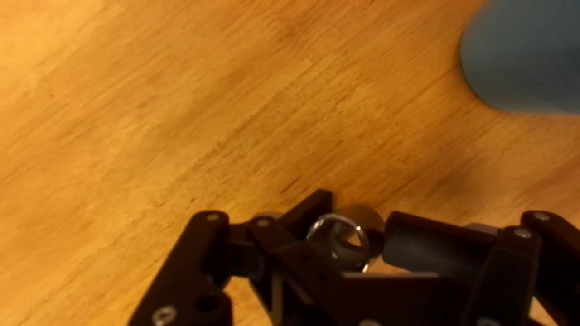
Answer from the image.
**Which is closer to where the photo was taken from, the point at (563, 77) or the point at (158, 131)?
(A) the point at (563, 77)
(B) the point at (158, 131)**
A

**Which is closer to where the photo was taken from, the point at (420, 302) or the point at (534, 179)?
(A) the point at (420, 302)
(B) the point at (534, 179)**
A

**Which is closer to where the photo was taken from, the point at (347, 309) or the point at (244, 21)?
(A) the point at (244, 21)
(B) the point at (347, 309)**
B

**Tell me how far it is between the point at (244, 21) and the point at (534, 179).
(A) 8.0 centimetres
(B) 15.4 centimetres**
B

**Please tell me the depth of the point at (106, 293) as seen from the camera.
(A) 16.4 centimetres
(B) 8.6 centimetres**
A

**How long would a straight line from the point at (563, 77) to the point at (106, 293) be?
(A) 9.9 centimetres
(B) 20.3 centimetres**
B

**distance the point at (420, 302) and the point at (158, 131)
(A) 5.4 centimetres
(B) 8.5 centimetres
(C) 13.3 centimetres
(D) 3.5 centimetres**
C

